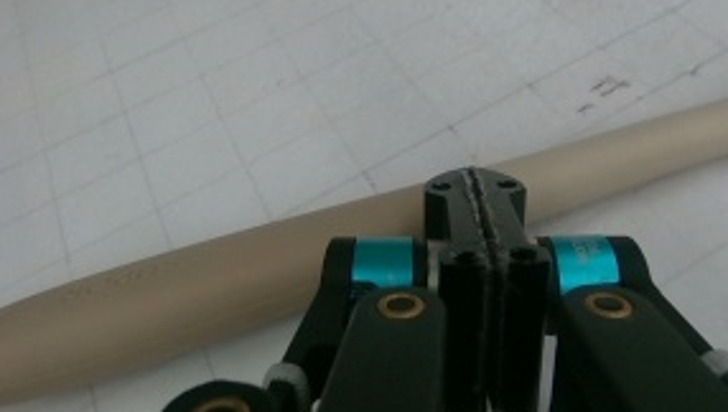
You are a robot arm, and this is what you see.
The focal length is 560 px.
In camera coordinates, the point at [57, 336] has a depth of 0.099 meters.
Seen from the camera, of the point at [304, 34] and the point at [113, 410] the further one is the point at [304, 34].
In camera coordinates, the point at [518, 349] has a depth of 0.073 meters.
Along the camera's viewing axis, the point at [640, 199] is 0.114 meters out.
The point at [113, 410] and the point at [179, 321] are 0.033 meters apart.
